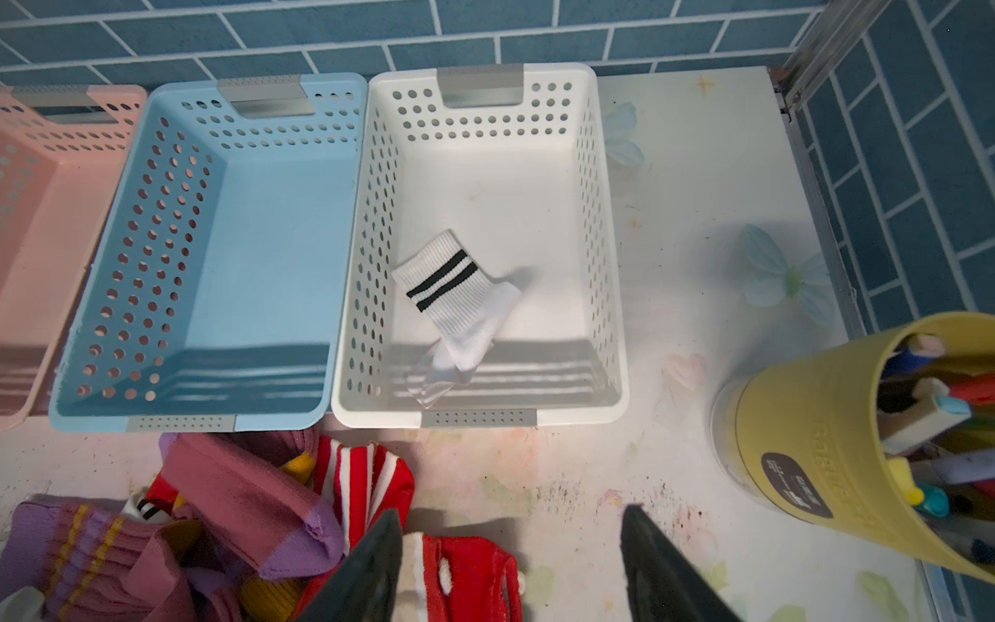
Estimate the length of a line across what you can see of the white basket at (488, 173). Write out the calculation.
Actual span ≈ 30.0 cm
Edge pixels: (473, 68), (480, 425)
Apparent span = √((480 − 473)² + (425 − 68)²) = 357 px
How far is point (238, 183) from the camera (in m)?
0.399
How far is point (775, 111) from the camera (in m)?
0.408
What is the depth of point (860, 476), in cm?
17.1
